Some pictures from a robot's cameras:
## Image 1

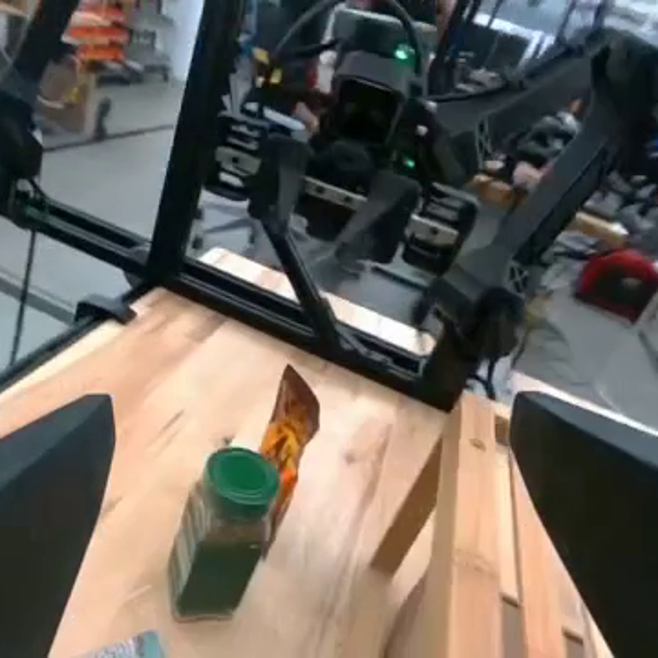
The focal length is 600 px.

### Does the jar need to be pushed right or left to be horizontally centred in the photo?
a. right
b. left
a

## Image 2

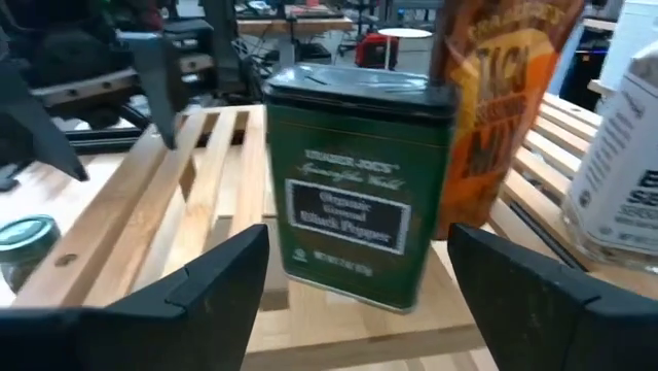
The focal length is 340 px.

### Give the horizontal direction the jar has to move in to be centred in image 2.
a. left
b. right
b

